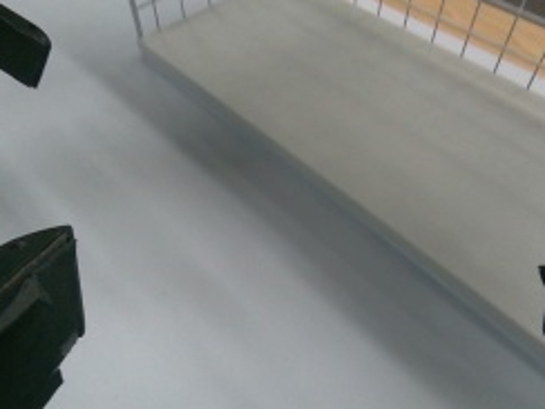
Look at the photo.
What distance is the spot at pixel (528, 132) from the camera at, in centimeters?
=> 29.4 centimeters.
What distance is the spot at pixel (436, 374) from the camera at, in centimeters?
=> 21.9 centimeters.
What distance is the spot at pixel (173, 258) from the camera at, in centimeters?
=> 26.2 centimeters.
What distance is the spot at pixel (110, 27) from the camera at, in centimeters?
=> 40.1 centimeters.
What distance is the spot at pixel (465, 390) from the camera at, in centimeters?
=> 21.4 centimeters.
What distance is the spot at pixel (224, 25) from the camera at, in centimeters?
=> 37.8 centimeters.
